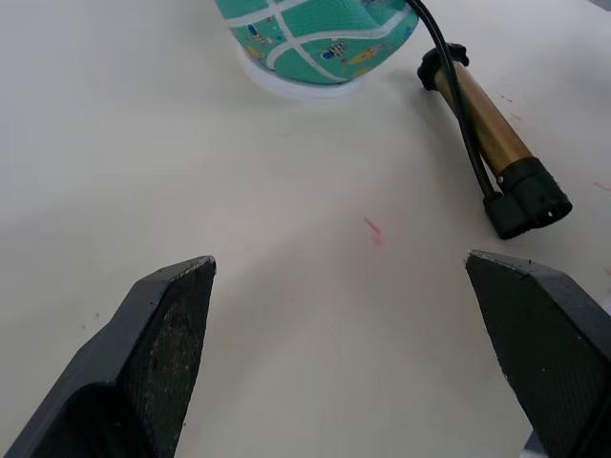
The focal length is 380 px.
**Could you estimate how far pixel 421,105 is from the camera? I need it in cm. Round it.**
Depth: 31 cm.

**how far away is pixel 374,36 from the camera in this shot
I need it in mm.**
236 mm or so.

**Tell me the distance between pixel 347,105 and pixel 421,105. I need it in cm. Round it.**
It comes to 7 cm.

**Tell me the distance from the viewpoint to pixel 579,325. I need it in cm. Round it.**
About 6 cm.

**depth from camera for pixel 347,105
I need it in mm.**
That's 294 mm.

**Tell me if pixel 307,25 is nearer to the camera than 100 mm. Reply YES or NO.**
NO

